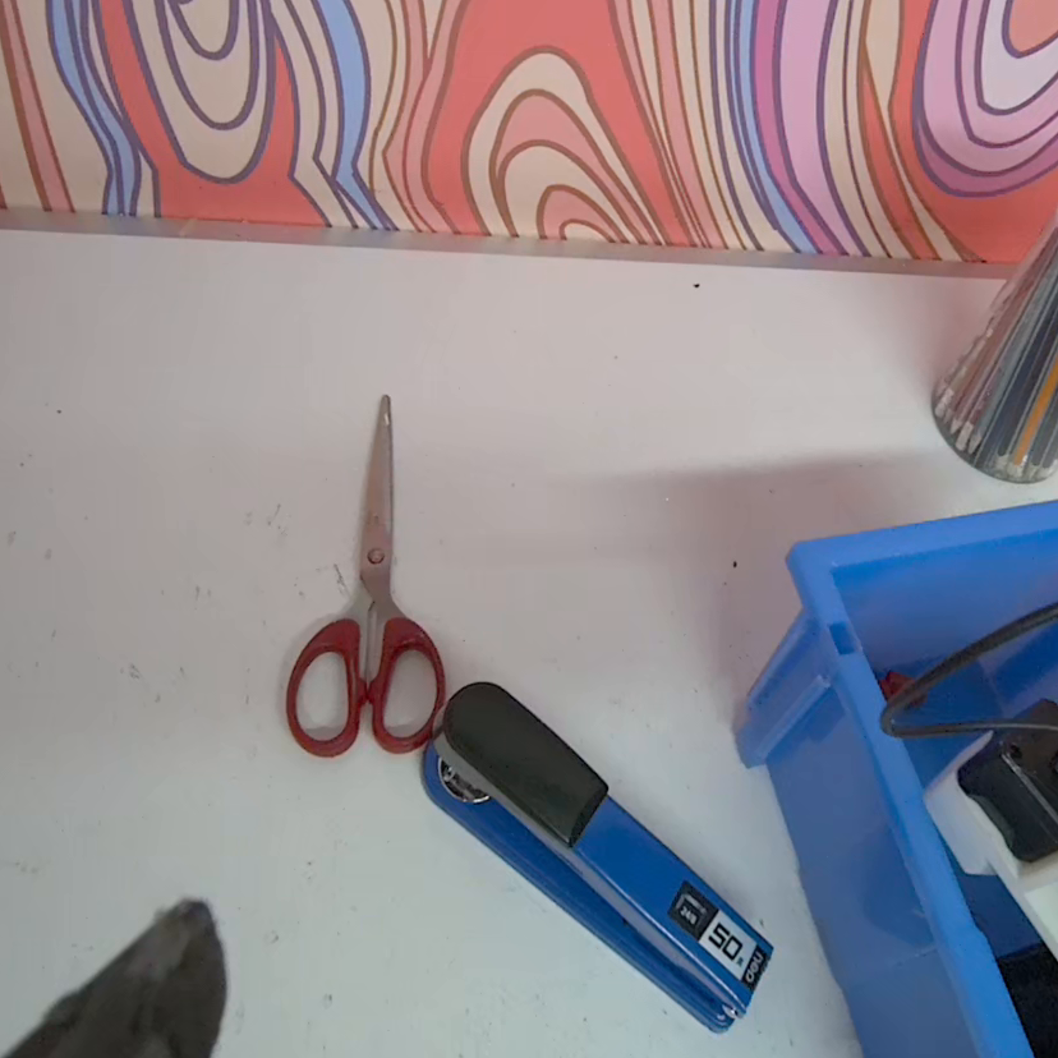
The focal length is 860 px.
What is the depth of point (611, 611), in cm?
41.2
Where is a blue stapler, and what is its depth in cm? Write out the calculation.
Location: (514, 783)
Endpoints: (441, 723), (755, 985)
Size in the image = √((755 − 441)² + (985 − 723)²) = 409 px
True size ≈ 14.2 cm
Distance = focal length × true size ÷ size in the image = 860 × 14.2 ÷ 409 = 29.9 cm
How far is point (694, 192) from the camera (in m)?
0.567
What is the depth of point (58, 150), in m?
0.472
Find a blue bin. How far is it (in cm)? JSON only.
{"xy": [905, 592], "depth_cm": 35.3}
